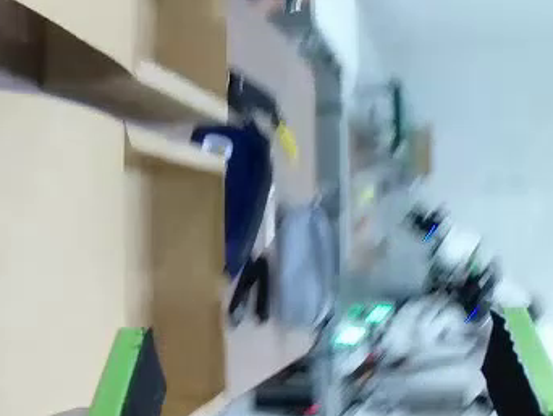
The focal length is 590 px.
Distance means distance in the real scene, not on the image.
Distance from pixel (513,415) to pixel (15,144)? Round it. 27 cm
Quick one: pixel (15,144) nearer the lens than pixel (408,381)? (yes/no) yes
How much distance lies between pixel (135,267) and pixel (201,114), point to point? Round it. 17 cm
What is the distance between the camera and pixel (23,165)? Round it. 30 cm
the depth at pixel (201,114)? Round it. 53 cm
